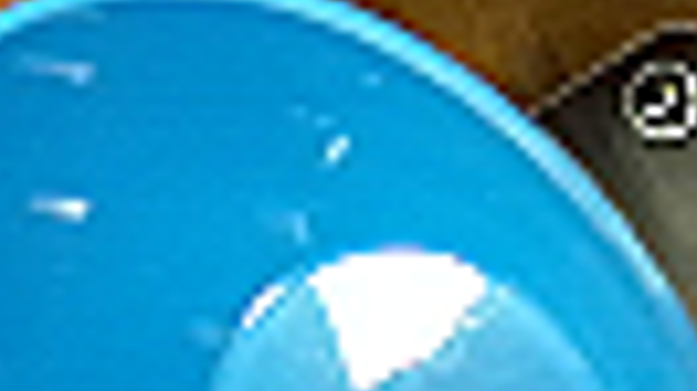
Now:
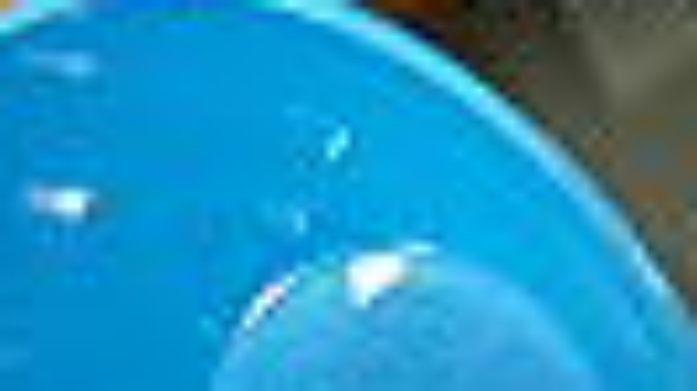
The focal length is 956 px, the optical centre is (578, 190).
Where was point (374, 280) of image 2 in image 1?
moved
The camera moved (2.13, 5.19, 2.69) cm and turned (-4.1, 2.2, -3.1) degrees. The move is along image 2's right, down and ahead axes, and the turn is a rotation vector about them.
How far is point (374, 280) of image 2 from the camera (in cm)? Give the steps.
Match in image 1: it moved, so can't triangulate
Depth by eye ~ 18.4 cm
